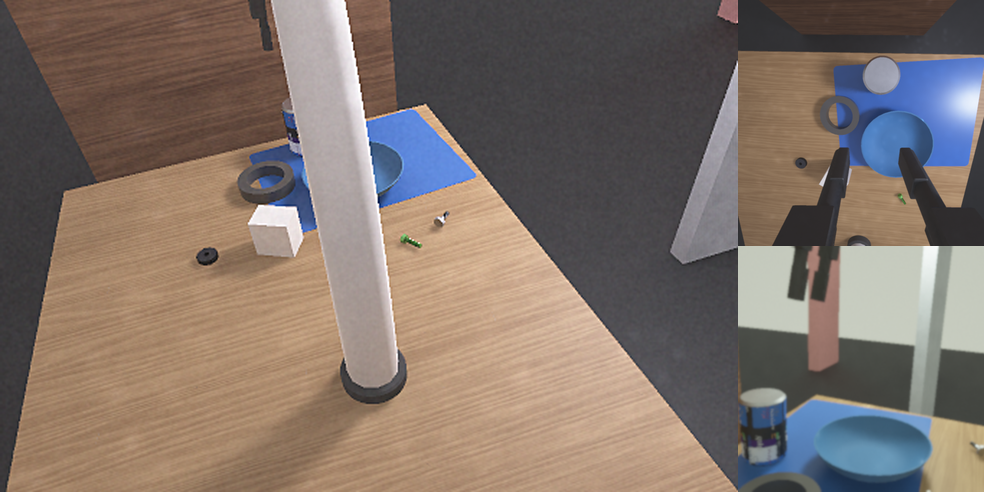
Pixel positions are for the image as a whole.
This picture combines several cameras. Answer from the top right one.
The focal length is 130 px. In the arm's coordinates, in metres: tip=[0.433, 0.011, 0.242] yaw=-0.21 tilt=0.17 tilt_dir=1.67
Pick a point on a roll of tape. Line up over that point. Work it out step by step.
Roll of tape: pixel (828, 121)
Where the gripper would land: (872, 112)
Error right in the picture ~ -0.127 m
Error up in the picture ~ -0.022 m
Picture right, in the arm's axes = (cos(yaw), sin(yaw)) = (cos(-0.21), sin(-0.21)) = (0.978, -0.208)
Picture up, in the arm's axes = (-sin(yaw), cos(yaw)) = (0.208, 0.978)
Move = error right * picture right + error up * picture up = -0.127 * (0.978, -0.208) + (-0.022) * (0.208, 0.978) = (-0.129, 0.005) m
Target = tip + move = (0.433, 0.011) + (-0.129, 0.005) = (0.304, 0.016) m
Length of the move = sqrt((-0.129)**2 + 0.005**2) = 0.129 m
Lined up already (within 0.02 m)? 0.129 >= 0.02, so no
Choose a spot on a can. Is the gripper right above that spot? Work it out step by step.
Can: pixel (881, 75)
Where the gripper would land: (872, 112)
Error right in the picture ~ 0.016 m
Error up in the picture ~ 0.092 m
Picture right, in the arm's axes = (cos(yaw), sin(yaw)) = (cos(-0.21), sin(-0.21)) = (0.978, -0.208)
Picture up, in the arm's axes = (-sin(yaw), cos(yaw)) = (0.208, 0.978)
Move = error right * picture right + error up * picture up = 0.016 * (0.978, -0.208) + 0.092 * (0.208, 0.978) = (0.035, 0.087) m
Target = tip + move = (0.433, 0.011) + (0.035, 0.087) = (0.468, 0.098) m
Length of the move = sqrt(0.035**2 + 0.087**2) = 0.094 m
Lined up (within 0.02 m)? 0.094 >= 0.02, so no
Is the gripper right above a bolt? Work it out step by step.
Bolt: pixel (900, 197)
Where the gripper would land: (872, 112)
Error right in the picture ~ 0.094 m
Error up in the picture ~ -0.273 m
Picture right, in the arm's axes = (cos(yaw), sin(yaw)) = (cos(-0.21), sin(-0.21)) = (0.978, -0.208)
Picture up, in the arm's axes = (-sin(yaw), cos(yaw)) = (0.208, 0.978)
Move = error right * picture right + error up * picture up = 0.094 * (0.978, -0.208) + (-0.273) * (0.208, 0.978) = (0.035, -0.287) m
Target = tip + move = (0.433, 0.011) + (0.035, -0.287) = (0.468, -0.276) m
Length of the move = sqrt(0.035**2 + (-0.287)**2) = 0.289 m
Lined up (within 0.02 m)? 0.289 >= 0.02, so no
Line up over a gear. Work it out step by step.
Gear: pixel (800, 164)
Where the gripper would land: (872, 112)
Error right in the picture ~ -0.236 m
Error up in the picture ~ -0.171 m
Picture right, in the arm's axes = (cos(yaw), sin(yaw)) = (cos(-0.21), sin(-0.21)) = (0.978, -0.208)
Picture up, in the arm's axes = (-sin(yaw), cos(yaw)) = (0.208, 0.978)
Move = error right * picture right + error up * picture up = -0.236 * (0.978, -0.208) + (-0.171) * (0.208, 0.978) = (-0.266, -0.118) m
Target = tip + move = (0.433, 0.011) + (-0.266, -0.118) = (0.167, -0.107) m
Length of the move = sqrt((-0.266)**2 + (-0.118)**2) = 0.291 m
Lined up already (within 0.02 m)? 0.291 >= 0.02, so no
